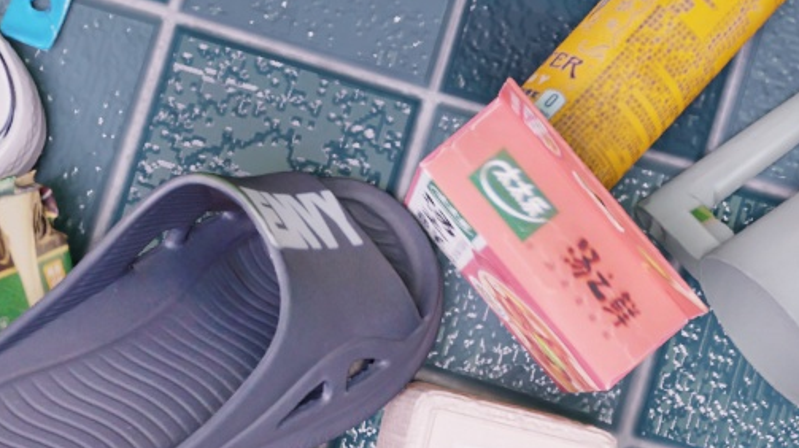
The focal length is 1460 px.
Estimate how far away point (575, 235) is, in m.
0.56
